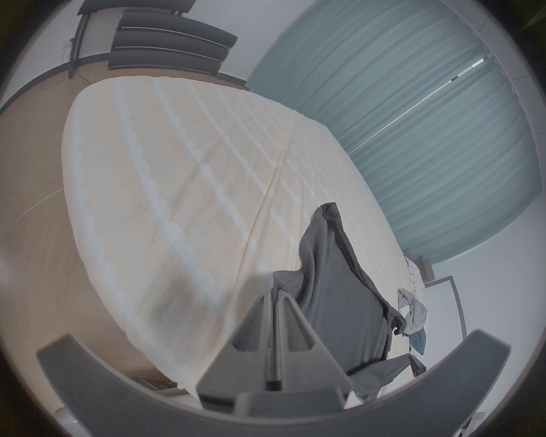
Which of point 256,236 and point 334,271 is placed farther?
point 334,271

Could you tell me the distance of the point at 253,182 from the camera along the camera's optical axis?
233 millimetres

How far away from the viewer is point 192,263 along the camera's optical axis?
13.0cm

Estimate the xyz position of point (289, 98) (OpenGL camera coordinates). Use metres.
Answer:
(0.201, 1.364, -1.398)

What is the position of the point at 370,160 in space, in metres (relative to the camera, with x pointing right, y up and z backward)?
(0.973, 0.574, -1.243)

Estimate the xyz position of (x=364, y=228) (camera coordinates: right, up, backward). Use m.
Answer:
(0.355, -0.041, -0.507)

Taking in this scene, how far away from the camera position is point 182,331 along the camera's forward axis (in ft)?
0.318

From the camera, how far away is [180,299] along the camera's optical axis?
0.109 meters

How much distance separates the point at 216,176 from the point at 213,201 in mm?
42

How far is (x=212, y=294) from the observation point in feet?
0.422

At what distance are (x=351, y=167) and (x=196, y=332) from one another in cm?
112.0

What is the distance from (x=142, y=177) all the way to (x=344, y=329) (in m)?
0.383

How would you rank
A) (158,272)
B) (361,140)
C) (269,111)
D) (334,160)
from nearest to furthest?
(158,272), (269,111), (334,160), (361,140)

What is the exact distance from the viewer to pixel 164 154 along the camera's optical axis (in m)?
0.153

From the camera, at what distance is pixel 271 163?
0.290 meters

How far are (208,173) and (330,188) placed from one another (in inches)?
14.32

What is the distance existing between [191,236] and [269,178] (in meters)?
0.172

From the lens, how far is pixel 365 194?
2.766 ft

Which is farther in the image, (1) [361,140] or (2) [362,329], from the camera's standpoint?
(1) [361,140]

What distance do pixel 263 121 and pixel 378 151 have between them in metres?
1.377

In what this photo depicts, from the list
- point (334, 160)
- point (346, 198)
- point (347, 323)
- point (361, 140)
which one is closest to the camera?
point (347, 323)

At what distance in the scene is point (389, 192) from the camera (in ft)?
4.102

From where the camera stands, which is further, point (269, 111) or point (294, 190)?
point (269, 111)
